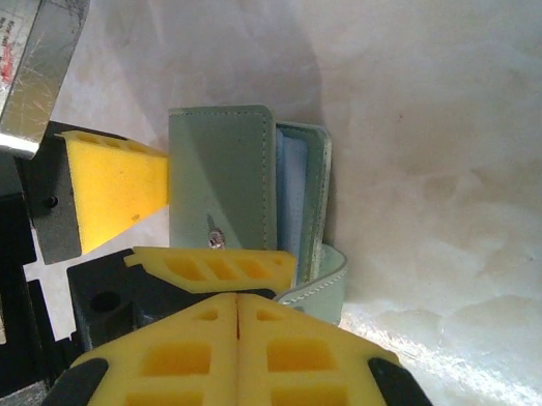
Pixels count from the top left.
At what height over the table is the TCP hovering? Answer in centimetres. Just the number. 5.9
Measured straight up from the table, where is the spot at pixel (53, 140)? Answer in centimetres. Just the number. 6.6
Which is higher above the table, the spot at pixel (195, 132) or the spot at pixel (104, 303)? spot at pixel (104, 303)
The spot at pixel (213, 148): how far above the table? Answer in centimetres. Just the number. 2.0
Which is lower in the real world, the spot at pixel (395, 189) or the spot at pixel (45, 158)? spot at pixel (395, 189)
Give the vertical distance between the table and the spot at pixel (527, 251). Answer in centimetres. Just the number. 0.0
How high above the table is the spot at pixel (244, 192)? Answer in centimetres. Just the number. 1.9
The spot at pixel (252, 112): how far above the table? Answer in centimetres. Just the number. 1.9
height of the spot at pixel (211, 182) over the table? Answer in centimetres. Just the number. 2.0
